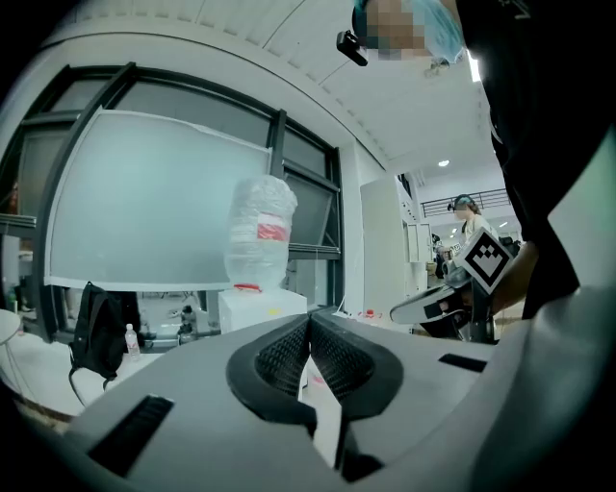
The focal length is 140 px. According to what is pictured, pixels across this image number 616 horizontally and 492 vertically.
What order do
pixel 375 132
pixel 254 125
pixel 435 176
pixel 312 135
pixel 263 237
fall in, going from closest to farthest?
pixel 263 237 → pixel 254 125 → pixel 312 135 → pixel 375 132 → pixel 435 176

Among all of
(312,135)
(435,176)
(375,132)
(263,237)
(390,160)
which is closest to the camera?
(263,237)

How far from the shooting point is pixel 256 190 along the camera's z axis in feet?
1.781

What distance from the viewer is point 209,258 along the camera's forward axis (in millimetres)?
982

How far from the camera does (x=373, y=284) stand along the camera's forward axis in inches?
59.96

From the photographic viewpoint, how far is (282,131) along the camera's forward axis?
137.4 centimetres

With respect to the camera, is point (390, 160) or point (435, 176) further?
point (435, 176)

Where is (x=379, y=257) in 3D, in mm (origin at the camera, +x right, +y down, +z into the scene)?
(786, 130, 1513)

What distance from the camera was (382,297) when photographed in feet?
4.667

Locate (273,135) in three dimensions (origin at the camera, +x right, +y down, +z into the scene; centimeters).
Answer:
(-39.8, -125.8, 138.8)

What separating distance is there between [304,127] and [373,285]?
90.98 inches

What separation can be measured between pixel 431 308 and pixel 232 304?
22.02 inches

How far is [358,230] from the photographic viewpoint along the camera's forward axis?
68.73 inches

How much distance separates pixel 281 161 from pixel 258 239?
115.9 cm

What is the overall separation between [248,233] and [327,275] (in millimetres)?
1565

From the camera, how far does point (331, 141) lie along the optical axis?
6.613 ft

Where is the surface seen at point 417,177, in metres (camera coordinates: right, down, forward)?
(4.297, -2.715, 4.653)

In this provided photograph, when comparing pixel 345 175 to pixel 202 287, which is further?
pixel 345 175

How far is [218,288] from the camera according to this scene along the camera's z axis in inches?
39.63

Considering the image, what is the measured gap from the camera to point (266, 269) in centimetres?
56.7

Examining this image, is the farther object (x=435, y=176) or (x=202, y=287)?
(x=435, y=176)

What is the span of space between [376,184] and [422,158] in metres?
1.981

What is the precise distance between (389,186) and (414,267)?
1.041 meters
